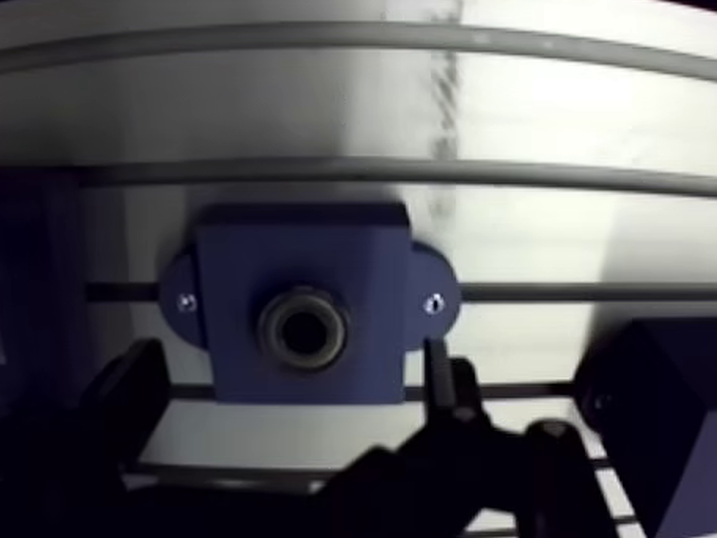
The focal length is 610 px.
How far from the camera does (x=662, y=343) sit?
22.6cm

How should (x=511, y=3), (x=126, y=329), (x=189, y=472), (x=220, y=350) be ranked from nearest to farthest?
(x=511, y=3)
(x=220, y=350)
(x=126, y=329)
(x=189, y=472)

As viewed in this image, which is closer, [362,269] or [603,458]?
[362,269]

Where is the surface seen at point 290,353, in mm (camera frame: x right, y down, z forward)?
(-24, 30, 212)

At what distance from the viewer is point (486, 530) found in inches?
12.05

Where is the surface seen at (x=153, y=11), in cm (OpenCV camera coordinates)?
(-7.5, -9.2, 19.4)

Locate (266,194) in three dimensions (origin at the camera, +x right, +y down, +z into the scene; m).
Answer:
(-0.034, -0.028, 0.222)

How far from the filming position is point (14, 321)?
9.31 inches

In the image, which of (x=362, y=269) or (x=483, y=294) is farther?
(x=483, y=294)

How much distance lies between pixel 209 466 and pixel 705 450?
0.224 metres

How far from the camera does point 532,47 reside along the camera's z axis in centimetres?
20.7

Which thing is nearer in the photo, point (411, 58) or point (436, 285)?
point (411, 58)

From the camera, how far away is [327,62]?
203 millimetres

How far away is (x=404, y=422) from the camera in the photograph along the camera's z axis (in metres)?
0.269

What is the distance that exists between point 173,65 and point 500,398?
0.197 m

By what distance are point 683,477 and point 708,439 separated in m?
0.019

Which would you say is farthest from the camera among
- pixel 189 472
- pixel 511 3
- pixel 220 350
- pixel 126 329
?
pixel 189 472

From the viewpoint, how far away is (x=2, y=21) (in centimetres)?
19.1

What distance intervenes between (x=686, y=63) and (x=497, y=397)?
0.553 feet

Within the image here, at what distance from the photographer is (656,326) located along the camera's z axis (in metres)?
0.239

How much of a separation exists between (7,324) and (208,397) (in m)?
0.100

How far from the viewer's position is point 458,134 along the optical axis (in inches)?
8.41

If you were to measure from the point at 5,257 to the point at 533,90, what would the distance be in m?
0.222
